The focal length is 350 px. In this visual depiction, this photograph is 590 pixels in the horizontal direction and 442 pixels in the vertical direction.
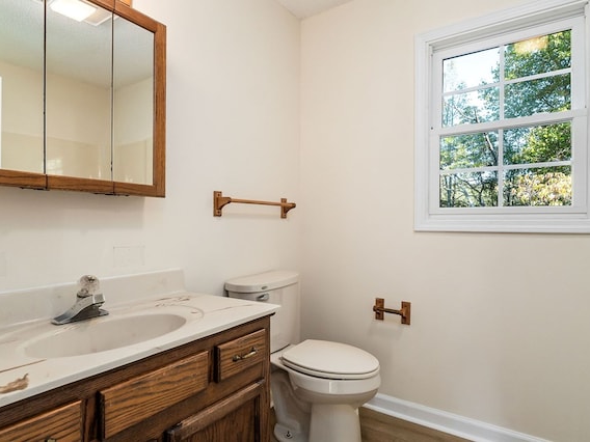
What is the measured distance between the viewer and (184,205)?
160 cm

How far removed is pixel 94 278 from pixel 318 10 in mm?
2092

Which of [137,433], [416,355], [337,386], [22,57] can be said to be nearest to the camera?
[137,433]

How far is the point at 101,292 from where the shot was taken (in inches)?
48.8

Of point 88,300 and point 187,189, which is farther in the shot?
point 187,189

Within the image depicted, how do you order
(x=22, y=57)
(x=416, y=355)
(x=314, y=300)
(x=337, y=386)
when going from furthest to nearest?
(x=314, y=300) > (x=416, y=355) > (x=337, y=386) > (x=22, y=57)

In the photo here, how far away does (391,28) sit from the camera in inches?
80.1

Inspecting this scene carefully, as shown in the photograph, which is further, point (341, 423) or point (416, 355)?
point (416, 355)

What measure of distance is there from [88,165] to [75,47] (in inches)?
15.7

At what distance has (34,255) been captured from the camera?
113 cm

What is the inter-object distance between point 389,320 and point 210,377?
4.16ft

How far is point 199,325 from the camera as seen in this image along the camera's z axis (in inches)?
41.2

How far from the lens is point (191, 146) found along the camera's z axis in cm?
163

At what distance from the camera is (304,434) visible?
5.76ft

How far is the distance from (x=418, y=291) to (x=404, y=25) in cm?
149

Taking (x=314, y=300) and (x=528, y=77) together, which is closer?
(x=528, y=77)

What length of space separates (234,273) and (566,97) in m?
1.83

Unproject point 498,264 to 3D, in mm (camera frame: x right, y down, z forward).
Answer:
(1002, 213, 1735)

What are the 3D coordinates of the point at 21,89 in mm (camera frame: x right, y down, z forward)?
(-813, -391, 1049)

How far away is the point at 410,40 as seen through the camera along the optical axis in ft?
6.47

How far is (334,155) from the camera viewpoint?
2.25m

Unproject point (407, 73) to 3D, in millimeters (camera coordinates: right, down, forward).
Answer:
(633, -832, 1978)

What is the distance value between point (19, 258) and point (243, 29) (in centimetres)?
154
